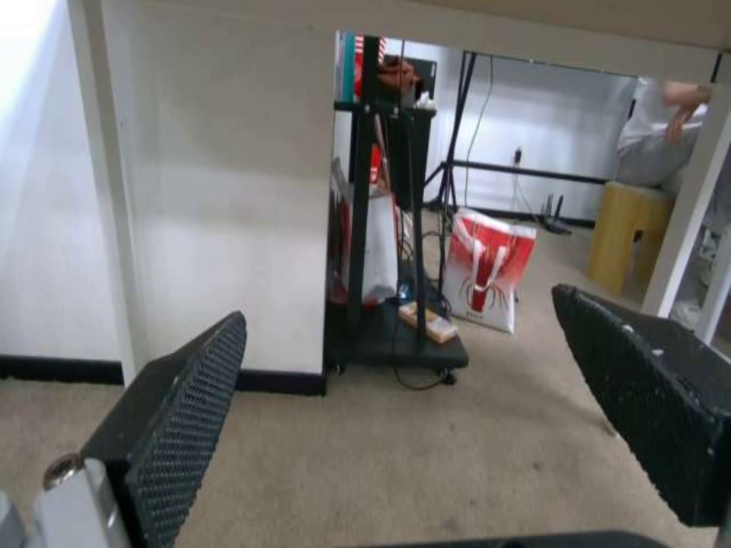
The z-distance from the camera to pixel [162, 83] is 30 in.
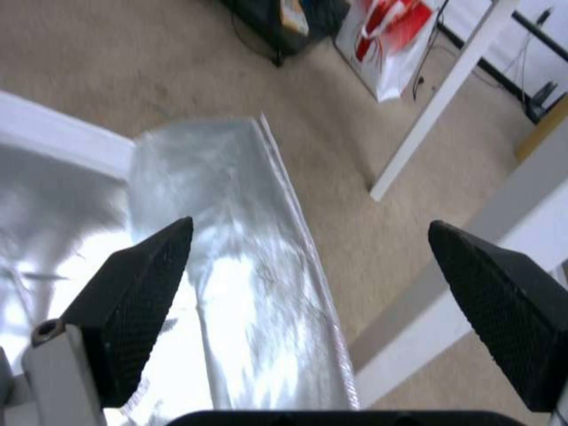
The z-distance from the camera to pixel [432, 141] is 45 in.
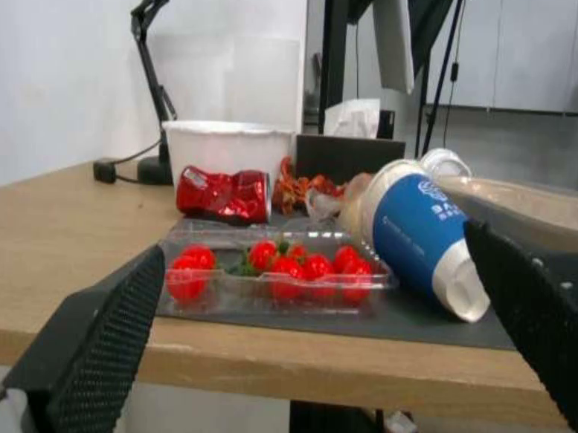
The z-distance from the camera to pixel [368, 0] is 47 in.
